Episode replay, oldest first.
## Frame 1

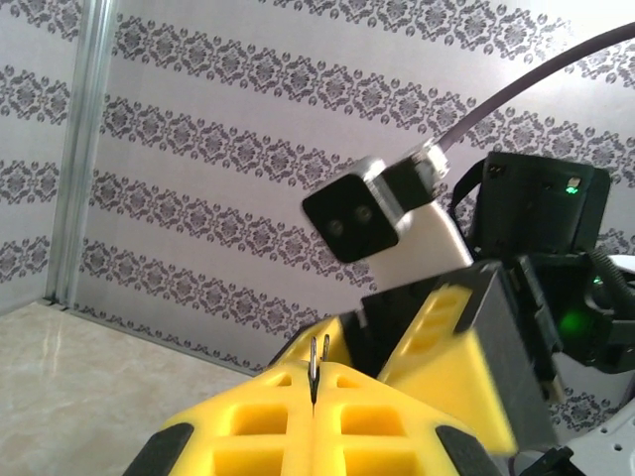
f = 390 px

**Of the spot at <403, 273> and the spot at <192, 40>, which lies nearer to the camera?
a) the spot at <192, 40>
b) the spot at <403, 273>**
b)

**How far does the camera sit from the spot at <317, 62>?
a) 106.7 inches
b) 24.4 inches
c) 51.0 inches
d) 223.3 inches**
b)

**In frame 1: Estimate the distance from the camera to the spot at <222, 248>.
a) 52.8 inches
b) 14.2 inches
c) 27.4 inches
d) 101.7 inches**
c)

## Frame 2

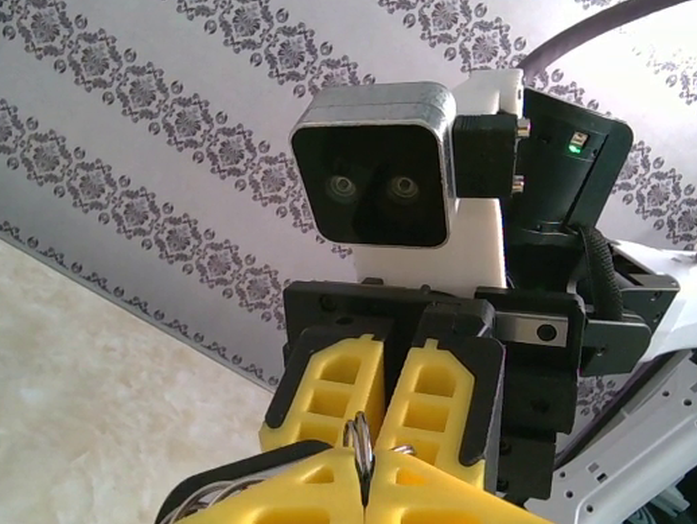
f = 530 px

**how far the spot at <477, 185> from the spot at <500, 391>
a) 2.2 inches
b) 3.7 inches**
a)

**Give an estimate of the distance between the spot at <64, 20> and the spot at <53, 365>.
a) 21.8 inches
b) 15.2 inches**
b)

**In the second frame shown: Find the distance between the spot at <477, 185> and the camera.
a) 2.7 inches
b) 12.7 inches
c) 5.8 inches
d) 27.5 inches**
c)

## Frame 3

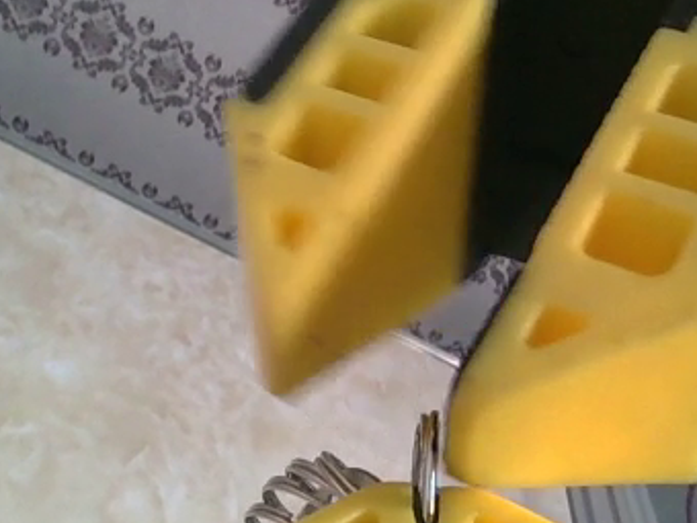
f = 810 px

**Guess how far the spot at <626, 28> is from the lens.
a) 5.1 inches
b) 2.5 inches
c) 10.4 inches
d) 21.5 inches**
a)

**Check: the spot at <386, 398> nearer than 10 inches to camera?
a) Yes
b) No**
b)

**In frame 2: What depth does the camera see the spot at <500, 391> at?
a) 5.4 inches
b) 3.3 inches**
a)

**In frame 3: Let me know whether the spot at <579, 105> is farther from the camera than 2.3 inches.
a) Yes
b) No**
a)

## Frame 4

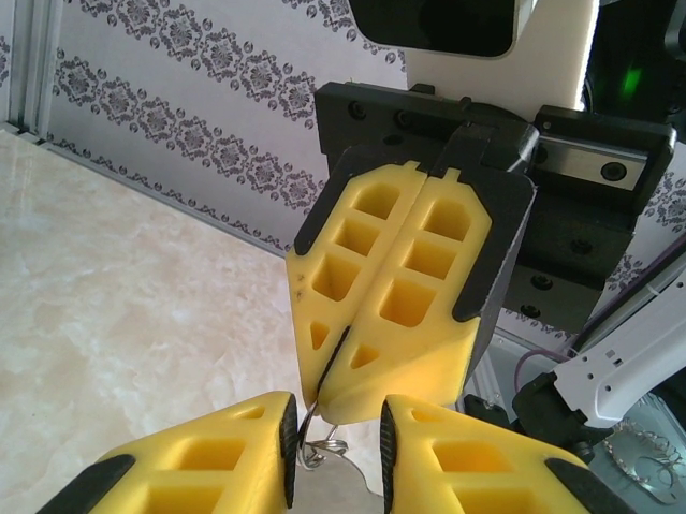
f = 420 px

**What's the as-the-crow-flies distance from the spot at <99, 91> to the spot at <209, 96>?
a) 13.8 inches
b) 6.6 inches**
b)

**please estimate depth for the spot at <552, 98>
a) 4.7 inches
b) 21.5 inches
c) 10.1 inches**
a)

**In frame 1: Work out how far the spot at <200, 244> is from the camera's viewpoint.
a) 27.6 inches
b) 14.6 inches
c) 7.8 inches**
a)

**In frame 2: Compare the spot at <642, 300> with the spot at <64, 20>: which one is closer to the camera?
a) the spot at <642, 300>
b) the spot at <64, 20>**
a)

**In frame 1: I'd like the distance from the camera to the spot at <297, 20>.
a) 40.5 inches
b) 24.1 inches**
b)

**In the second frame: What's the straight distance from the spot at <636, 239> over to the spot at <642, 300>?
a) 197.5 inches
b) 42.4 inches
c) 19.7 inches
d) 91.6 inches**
c)

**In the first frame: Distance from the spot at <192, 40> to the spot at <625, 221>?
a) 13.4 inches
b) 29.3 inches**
b)

